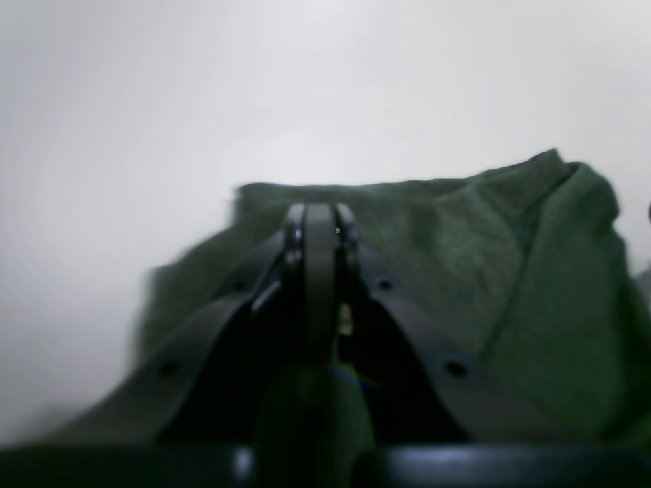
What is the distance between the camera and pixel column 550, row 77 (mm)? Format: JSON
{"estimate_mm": 225}
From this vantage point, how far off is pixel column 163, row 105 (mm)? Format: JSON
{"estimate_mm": 170}
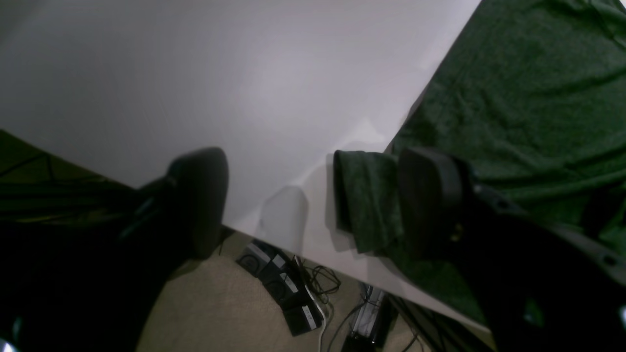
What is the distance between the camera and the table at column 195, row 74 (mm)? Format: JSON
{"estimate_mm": 209}
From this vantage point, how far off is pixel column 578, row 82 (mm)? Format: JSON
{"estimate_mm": 222}
